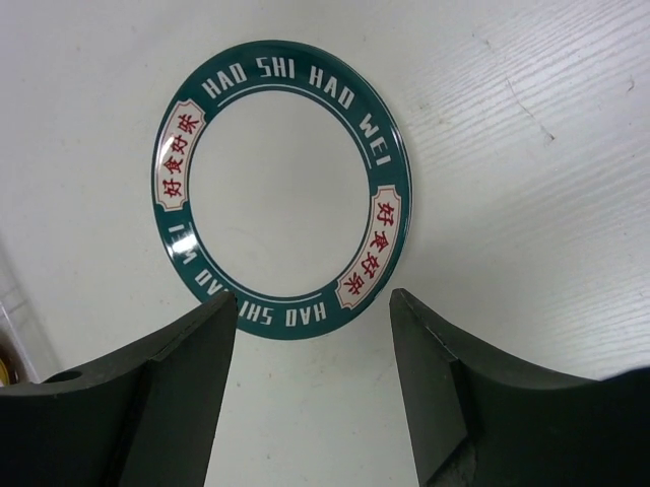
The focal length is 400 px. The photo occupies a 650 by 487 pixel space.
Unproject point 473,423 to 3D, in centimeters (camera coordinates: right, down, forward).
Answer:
(2.4, 2.9, 6.5)

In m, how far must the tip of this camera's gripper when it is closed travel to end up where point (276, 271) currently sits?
0.118

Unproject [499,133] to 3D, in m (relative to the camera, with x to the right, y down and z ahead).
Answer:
(0.089, -0.058, 0.206)

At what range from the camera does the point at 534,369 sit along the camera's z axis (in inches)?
2.94

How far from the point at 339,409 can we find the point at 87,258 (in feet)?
0.832

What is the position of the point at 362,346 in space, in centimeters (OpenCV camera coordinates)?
(2.3, 6.5, 26.2)

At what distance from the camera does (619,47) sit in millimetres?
180

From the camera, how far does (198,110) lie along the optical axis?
10.21 inches

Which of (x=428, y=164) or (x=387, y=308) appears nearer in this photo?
(x=428, y=164)

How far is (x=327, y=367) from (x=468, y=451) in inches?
8.41

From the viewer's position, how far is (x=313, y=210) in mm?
247

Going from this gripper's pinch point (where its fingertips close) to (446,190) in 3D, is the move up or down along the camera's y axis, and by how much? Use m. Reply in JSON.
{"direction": "up", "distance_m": 0.050}

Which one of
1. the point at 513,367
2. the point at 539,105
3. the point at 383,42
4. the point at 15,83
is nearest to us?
the point at 513,367

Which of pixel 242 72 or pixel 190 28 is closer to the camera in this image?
pixel 242 72

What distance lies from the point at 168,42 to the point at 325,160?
14.6 cm

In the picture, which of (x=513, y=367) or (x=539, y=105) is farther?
(x=539, y=105)

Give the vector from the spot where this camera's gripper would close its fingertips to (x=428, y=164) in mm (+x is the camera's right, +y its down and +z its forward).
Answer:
(61, -64, 73)

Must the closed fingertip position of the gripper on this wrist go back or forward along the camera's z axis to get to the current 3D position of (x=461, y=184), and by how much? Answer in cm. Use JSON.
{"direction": "forward", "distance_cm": 6.9}

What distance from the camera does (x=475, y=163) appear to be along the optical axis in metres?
0.213

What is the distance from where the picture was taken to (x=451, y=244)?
0.742 feet

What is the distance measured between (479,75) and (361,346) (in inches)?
6.82

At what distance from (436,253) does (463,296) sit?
0.029 metres

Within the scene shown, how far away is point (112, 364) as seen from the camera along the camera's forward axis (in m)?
0.082

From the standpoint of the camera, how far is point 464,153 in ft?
0.703

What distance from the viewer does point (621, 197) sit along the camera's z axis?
19.1cm

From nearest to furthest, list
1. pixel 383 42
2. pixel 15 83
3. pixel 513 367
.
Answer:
pixel 513 367 → pixel 383 42 → pixel 15 83

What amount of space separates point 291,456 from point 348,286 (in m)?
0.156
